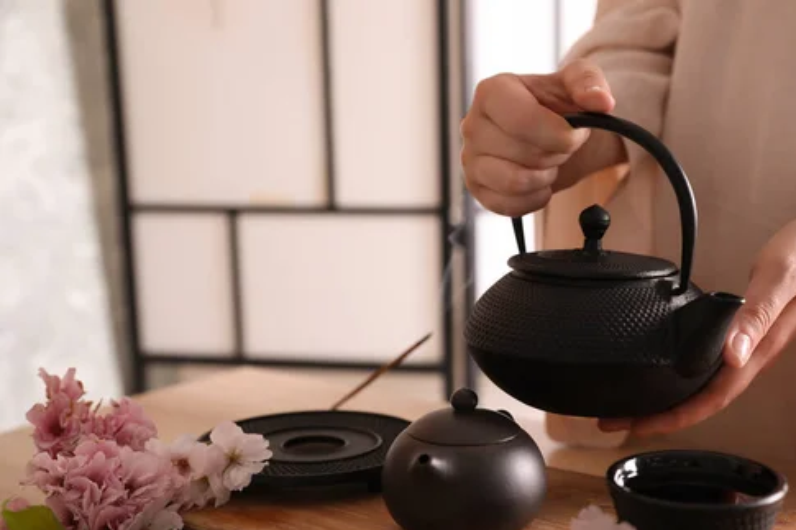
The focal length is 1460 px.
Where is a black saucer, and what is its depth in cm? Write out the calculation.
Location: (324, 447)
Opposite edges: (199, 438), (396, 438)
Span in pixels = 396 - 199 = 197 px
Real span: about 13.1 cm
Distance = focal length * real span / span in pixels = 1460 * 13.1 / 197 = 97.1 cm
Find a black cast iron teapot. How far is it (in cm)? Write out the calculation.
Location: (603, 317)
Opposite edges: (507, 392), (695, 232)
Span in pixels = sqrt((695 - 507)^2 + (392 - 232)^2) = 247 px
Real span: about 14.0 cm
Distance = focal length * real span / span in pixels = 1460 * 14.0 / 247 = 82.8 cm
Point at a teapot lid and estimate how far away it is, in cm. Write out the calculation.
Location: (593, 256)
Opposite edges: (512, 256), (677, 268)
Span in pixels = sqrt((677 - 512)^2 + (268 - 256)^2) = 165 px
Real span: about 9.6 cm
Distance = focal length * real span / span in pixels = 1460 * 9.6 / 165 = 84.9 cm
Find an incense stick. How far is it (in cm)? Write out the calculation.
Location: (383, 371)
Opposite edges: (332, 409), (430, 333)
Span in pixels = sqrt((430 - 332)^2 + (409 - 333)^2) = 124 px
Real span: about 9.2 cm
Distance = focal length * real span / span in pixels = 1460 * 9.2 / 124 = 108.3 cm
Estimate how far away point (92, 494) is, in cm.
82.3
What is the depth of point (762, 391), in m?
1.106
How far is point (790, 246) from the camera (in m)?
0.899
